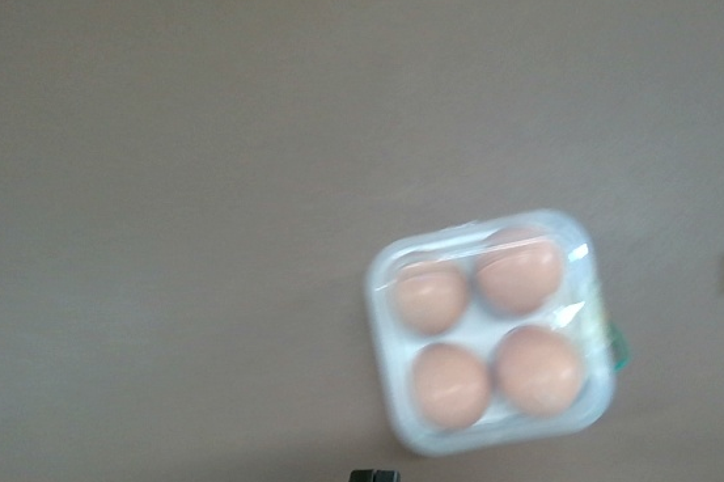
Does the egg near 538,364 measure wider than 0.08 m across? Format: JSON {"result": false}
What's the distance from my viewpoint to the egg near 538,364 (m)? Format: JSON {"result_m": 0.227}
